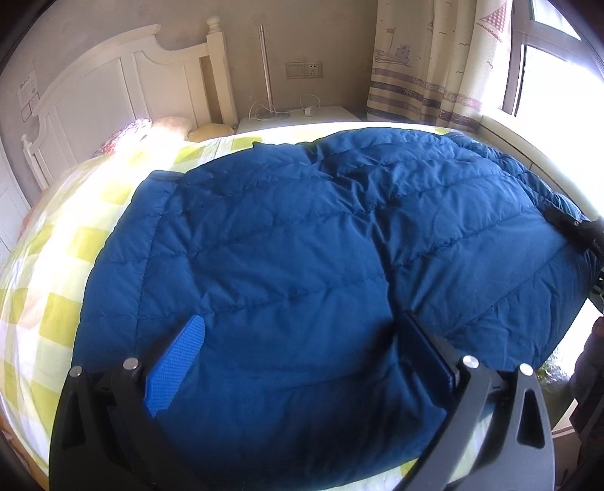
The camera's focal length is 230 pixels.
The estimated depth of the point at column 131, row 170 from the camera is 32 cm.
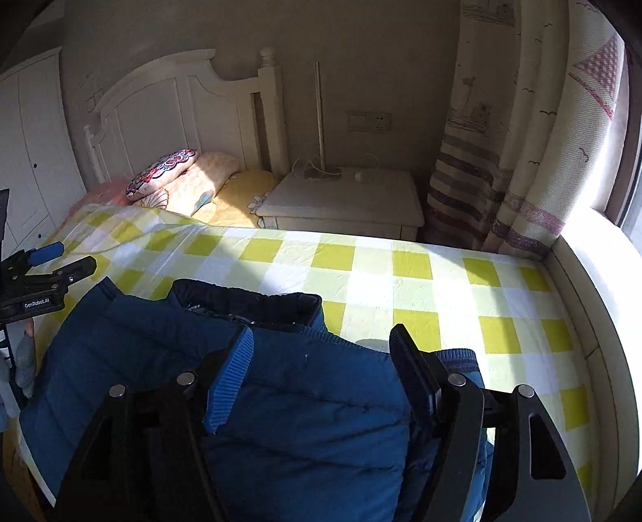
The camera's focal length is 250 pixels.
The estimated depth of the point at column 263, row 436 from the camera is 13 cm.
